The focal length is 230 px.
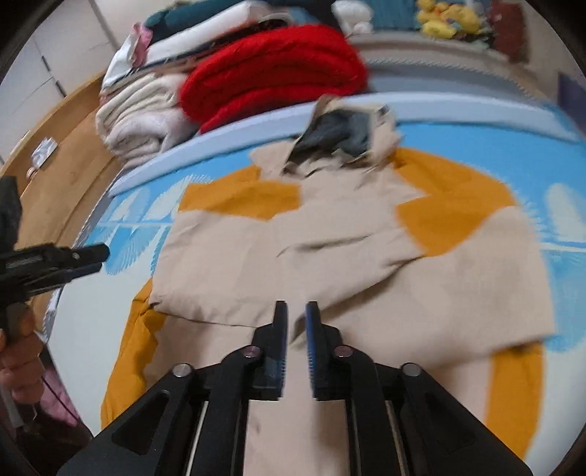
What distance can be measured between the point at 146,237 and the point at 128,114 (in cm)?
61.3

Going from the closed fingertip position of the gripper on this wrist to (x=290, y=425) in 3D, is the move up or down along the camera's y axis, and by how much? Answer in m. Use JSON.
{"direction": "down", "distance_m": 0.135}

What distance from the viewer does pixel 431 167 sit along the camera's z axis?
0.931 ft

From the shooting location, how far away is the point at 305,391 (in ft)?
0.613

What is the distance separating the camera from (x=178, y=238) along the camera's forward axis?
0.341 meters

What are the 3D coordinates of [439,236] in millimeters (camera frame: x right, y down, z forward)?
(170, -13, 225)

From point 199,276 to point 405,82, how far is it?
0.792 metres

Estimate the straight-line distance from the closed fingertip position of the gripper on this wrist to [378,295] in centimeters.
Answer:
12.0

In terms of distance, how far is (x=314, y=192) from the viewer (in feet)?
1.038

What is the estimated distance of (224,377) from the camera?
64 millimetres

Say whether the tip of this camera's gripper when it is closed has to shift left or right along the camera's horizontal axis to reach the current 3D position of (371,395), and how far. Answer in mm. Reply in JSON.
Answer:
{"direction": "right", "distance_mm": 23}

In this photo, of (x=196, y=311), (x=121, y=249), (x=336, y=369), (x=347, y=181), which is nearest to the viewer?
(x=336, y=369)

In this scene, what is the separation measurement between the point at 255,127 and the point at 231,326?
486mm

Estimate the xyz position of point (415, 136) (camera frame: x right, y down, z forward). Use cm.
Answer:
(24.1, -22.0, 36.0)

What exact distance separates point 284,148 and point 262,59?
12.69 inches

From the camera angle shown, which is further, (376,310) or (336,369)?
(376,310)

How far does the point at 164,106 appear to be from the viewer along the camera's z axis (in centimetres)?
58.3

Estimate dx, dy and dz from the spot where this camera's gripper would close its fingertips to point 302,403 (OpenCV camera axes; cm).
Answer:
(0.8, 11.3, 5.1)

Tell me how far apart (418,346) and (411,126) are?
42.6 centimetres

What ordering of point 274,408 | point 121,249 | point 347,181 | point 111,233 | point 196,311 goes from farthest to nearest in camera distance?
point 111,233, point 121,249, point 347,181, point 196,311, point 274,408

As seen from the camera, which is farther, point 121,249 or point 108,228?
point 108,228

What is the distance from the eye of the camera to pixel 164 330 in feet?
0.876

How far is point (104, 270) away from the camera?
1.497ft

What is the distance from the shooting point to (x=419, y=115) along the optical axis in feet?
1.244

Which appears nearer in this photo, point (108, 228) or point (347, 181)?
point (347, 181)

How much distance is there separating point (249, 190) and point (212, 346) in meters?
0.223

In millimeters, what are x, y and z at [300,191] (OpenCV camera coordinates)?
(10, -80, 314)
